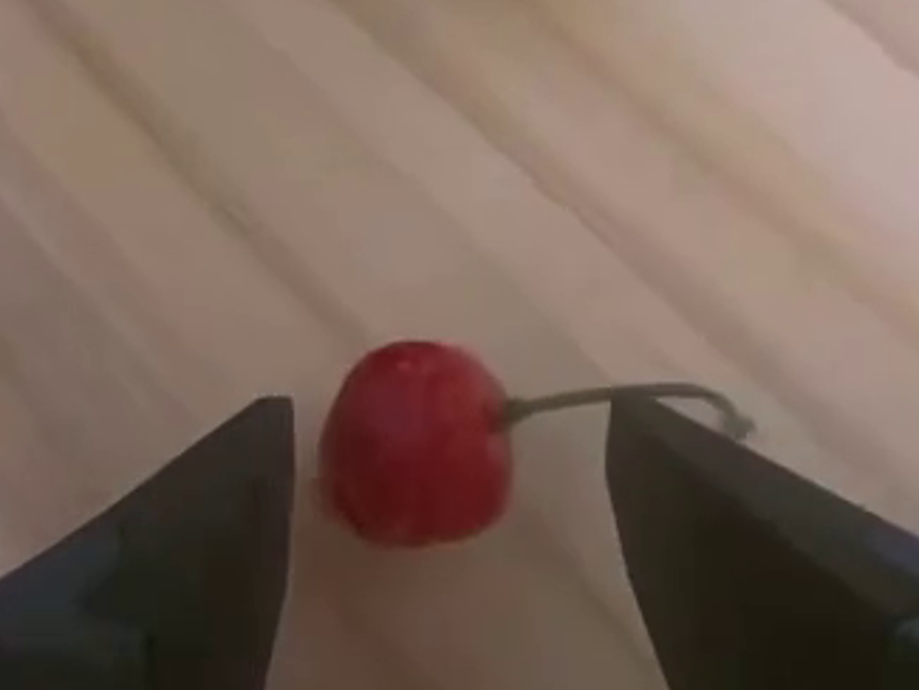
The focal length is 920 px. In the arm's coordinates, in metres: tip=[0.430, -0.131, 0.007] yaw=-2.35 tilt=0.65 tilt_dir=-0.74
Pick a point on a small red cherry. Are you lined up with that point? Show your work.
Small red cherry: at (414, 439)
Going straight down, the gripper lands at: (461, 427)
Error right in the picture ≈ -0.006 m
Error up in the picture ≈ -0.001 m
Picture right, in the arm's axes = (cos(yaw), sin(yaw)) = (cos(-2.35), sin(-2.35)) = (-0.703, -0.711)
Picture up, in the arm's axes = (-sin(yaw), cos(yaw)) = (0.711, -0.703)
Move = error right * picture right + error up * picture up = -0.006 * (-0.703, -0.711) + (-0.001) * (0.711, -0.703) = (0.004, 0.005) m
Target = tip + move = (0.430, -0.131) + (0.004, 0.005) = (0.434, -0.126) m
Distance to move = sqrt(0.004^2 + 0.005^2) = 0.006 m
Lined up (within 0.02 m)? 0.006 < 0.02, so yes
